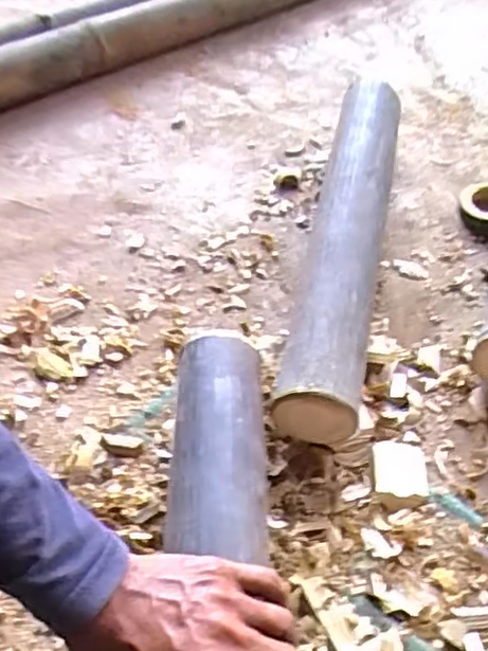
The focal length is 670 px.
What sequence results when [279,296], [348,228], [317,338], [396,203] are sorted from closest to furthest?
[317,338]
[348,228]
[279,296]
[396,203]

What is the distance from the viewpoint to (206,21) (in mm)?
1044

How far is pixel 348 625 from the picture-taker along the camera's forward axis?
0.49 m

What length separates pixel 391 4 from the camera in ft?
3.67

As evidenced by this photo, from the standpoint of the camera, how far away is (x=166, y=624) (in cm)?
38.0

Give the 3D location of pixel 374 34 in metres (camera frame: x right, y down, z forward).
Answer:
(0.200, -0.439, 1.066)

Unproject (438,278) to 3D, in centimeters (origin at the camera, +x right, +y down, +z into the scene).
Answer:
(21.6, -5.1, 74.0)

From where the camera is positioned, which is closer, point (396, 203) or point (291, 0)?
point (396, 203)

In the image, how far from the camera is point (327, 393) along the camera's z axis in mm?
540

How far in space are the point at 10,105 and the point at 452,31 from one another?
66.9cm

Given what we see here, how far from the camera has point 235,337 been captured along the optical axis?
59.5cm

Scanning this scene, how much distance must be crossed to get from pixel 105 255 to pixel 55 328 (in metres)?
0.11

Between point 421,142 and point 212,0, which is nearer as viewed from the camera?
point 421,142

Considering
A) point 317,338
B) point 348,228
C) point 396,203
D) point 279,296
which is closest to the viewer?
point 317,338

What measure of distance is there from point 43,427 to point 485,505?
40.1 centimetres

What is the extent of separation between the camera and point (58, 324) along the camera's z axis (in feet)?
2.29

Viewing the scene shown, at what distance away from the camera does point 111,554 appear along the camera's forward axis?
0.40 metres

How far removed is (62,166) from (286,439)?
0.46 metres

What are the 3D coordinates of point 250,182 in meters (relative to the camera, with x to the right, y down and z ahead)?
(0.009, -0.172, 0.846)

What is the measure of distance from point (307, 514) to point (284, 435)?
79 mm

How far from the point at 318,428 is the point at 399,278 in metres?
0.24

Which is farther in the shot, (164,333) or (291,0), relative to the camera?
(291,0)

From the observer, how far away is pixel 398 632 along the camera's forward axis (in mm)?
487
